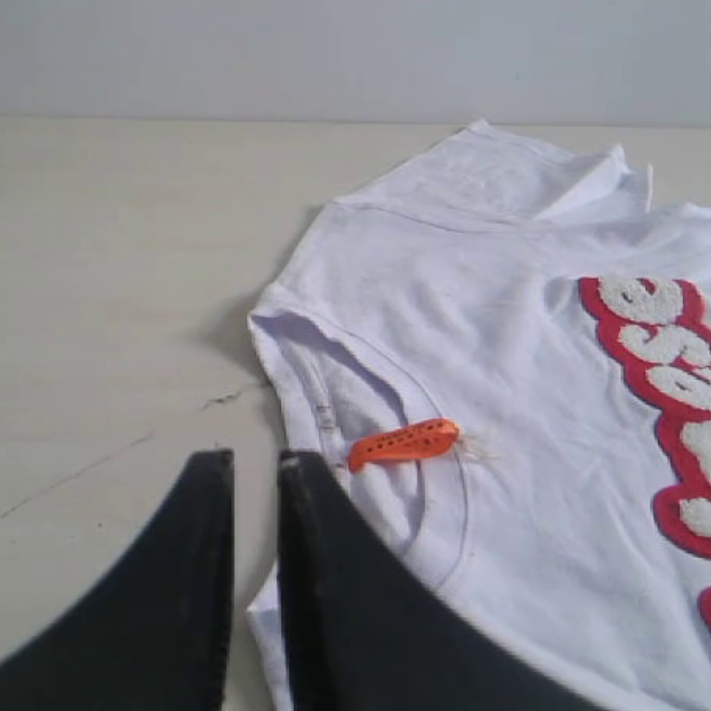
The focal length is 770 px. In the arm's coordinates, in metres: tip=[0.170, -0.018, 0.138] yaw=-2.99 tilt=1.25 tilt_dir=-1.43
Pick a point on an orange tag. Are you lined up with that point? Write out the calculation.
Orange tag: at (400, 444)
Going straight down, the gripper lands: below the picture
Gap right in the picture ~ 0.068 m
Gap up in the picture ~ 0.154 m
Picture right, in the arm's axes = (cos(yaw), sin(yaw)) = (cos(-2.99), sin(-2.99)) = (-0.989, -0.151)
Picture up, in the arm's axes = (-sin(yaw), cos(yaw)) = (0.151, -0.989)
Move = gap right * picture right + gap up * picture up = 0.068 * (-0.989, -0.151) + 0.154 * (0.151, -0.989) = (-0.044, -0.163) m
New position = tip + move = (0.170, -0.018) + (-0.044, -0.163) = (0.126, -0.181) m
Length of the move = sqrt((-0.044)**2 + (-0.163)**2) = 0.169 m
Lined up (within 0.02 m)? 0.169 >= 0.02, so no
